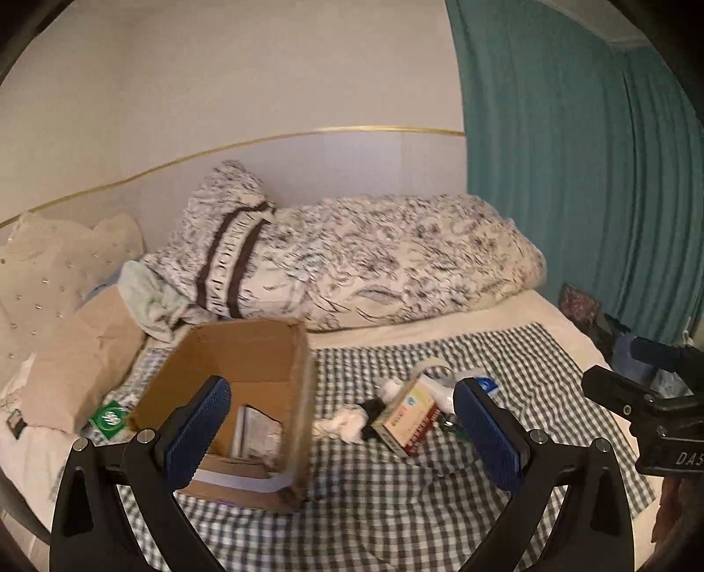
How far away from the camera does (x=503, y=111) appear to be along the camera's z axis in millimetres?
996

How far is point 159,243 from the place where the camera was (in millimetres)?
1419

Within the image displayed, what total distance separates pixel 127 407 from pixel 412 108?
1.55m

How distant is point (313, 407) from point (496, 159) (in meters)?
1.48

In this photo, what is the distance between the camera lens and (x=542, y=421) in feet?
1.15

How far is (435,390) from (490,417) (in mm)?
373

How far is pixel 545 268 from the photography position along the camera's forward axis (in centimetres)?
76.1

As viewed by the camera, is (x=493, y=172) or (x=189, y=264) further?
(x=493, y=172)

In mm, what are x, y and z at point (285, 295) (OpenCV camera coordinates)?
(-130, -16, 631)

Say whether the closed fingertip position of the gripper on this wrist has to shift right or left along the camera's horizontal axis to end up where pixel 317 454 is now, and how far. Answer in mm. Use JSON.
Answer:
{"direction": "left", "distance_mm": 37}

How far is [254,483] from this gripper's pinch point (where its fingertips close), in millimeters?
202

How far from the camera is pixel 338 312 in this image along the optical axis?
647mm

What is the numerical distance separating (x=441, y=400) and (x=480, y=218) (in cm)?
68.0

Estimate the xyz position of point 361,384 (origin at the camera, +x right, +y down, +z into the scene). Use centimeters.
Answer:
(3.9, 16.0, 50.9)

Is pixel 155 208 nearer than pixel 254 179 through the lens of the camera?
No

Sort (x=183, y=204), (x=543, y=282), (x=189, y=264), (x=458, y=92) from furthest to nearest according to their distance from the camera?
1. (x=183, y=204)
2. (x=458, y=92)
3. (x=543, y=282)
4. (x=189, y=264)

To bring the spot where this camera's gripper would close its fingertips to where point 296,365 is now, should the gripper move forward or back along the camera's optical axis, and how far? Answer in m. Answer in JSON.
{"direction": "forward", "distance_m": 0.220}

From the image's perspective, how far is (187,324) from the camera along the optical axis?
0.76 metres

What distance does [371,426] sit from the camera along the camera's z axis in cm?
39.5

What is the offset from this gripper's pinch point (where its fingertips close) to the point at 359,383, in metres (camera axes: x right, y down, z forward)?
(0.035, 0.124, 0.381)

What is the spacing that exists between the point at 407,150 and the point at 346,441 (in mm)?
1266

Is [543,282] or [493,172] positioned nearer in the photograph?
[543,282]

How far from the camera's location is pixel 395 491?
0.30 meters

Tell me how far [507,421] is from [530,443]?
0.043 ft

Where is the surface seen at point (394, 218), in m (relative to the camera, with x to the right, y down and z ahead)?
(0.173, -0.272, 0.846)

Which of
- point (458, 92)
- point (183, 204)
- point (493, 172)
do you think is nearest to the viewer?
point (458, 92)

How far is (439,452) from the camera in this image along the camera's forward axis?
0.35 m
